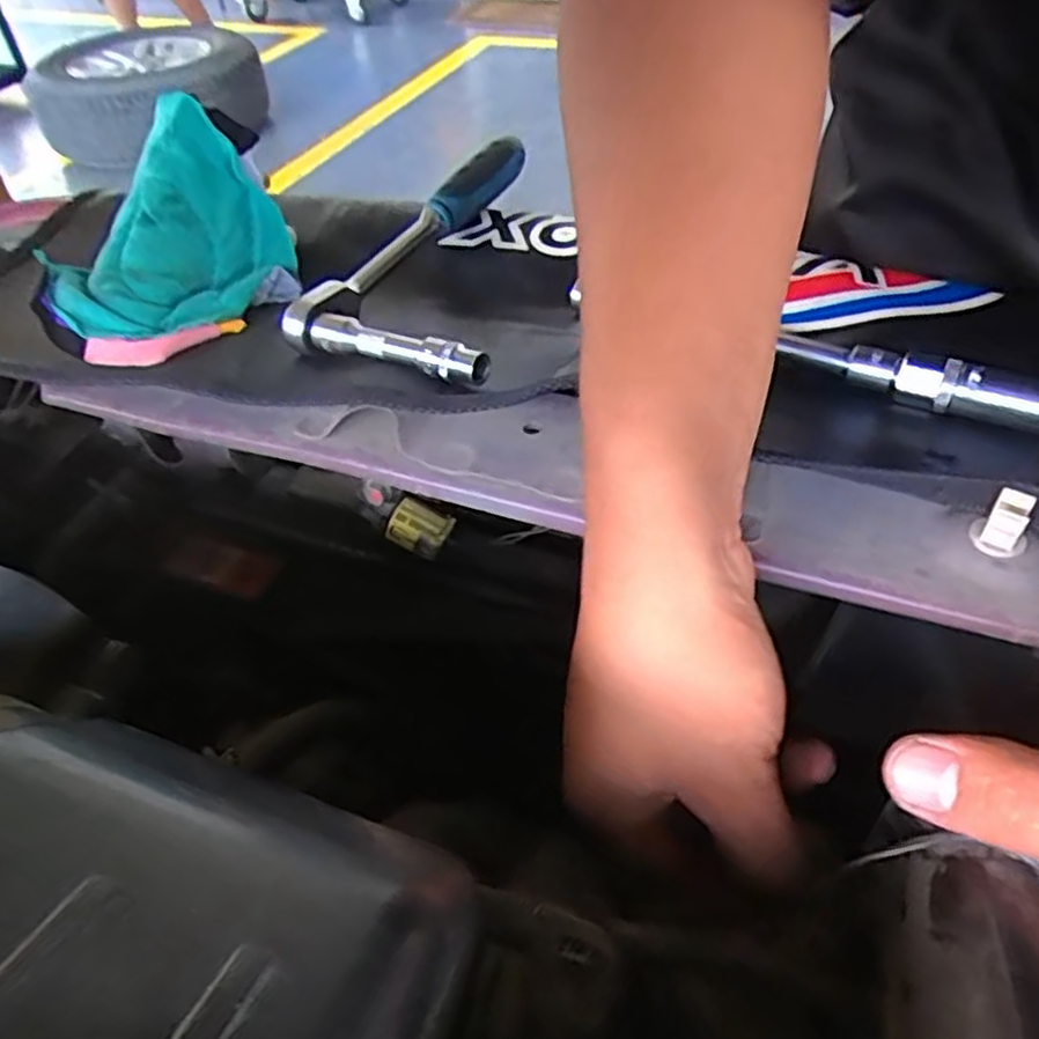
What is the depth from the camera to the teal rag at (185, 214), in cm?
39.0
